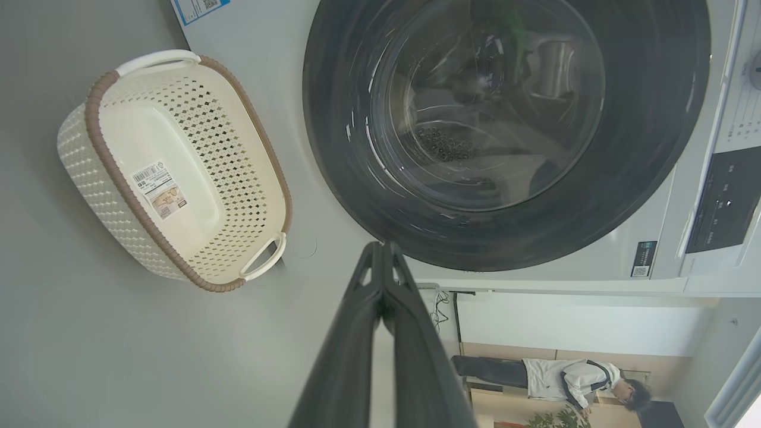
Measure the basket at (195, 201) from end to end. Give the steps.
Actual size ≈ 27.6 cm
Endpoints: (119, 67), (242, 283)
Size in pixels = √((242 - 119)² + (283 - 67)²) = 249 px
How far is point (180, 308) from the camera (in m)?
0.446
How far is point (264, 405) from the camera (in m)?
0.590
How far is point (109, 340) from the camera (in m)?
0.354
